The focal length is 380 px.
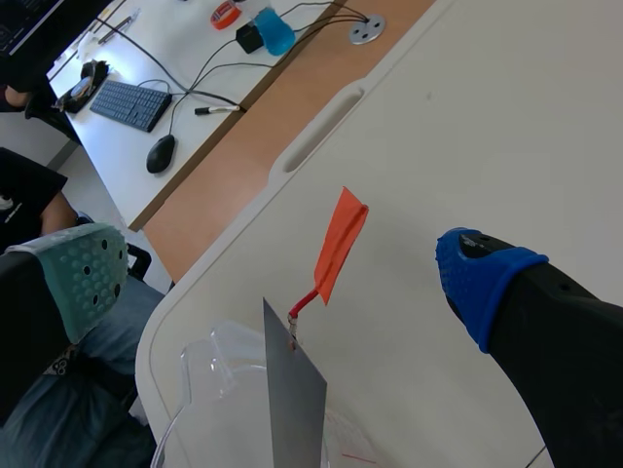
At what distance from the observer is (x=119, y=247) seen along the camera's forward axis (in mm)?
107

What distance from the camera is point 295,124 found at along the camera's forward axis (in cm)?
70.8

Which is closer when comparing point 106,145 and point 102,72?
point 106,145

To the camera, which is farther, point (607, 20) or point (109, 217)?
point (109, 217)

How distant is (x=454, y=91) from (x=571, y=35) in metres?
0.09

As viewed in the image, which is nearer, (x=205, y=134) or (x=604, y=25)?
(x=604, y=25)

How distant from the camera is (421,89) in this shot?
1.028 ft

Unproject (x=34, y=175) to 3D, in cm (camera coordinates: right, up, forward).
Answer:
(-76.1, 15.0, 101.1)

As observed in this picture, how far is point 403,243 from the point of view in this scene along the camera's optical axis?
0.26 metres

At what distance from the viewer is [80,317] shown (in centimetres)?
9.4

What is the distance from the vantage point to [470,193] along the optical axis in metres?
0.26

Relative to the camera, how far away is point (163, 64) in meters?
1.07

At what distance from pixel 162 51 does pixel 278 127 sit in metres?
0.65

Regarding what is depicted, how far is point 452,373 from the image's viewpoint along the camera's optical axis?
21.4 centimetres

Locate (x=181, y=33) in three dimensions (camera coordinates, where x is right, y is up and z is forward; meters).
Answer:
(-0.399, 0.583, 1.110)

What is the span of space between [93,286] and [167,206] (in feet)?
2.41

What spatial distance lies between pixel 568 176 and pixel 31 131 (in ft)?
10.85
